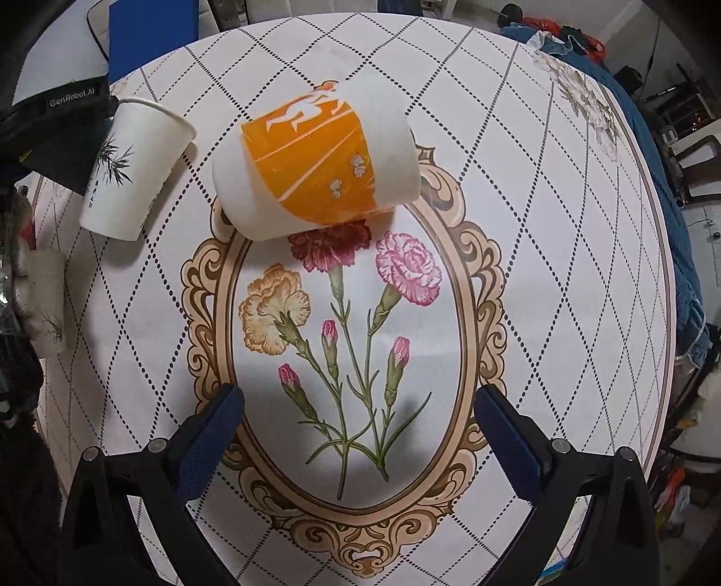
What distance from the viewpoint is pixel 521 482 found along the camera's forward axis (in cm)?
6.0

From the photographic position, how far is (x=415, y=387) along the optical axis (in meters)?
0.152

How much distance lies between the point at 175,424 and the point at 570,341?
11.18 inches

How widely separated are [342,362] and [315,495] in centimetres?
9.3

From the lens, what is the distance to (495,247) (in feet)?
0.516

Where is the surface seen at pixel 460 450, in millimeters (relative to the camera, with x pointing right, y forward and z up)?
(66, 154, -94)

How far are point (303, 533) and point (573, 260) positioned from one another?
0.927 feet

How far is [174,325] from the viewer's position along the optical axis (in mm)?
145

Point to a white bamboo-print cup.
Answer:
(131, 171)

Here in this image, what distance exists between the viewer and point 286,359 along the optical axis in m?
0.149

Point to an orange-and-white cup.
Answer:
(316,174)

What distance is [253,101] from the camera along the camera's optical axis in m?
0.151

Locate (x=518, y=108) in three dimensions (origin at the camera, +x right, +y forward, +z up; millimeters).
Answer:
(137, 163, 169)

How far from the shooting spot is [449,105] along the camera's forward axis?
158mm

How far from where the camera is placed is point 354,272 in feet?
0.500

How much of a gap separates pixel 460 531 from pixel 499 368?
0.449 feet
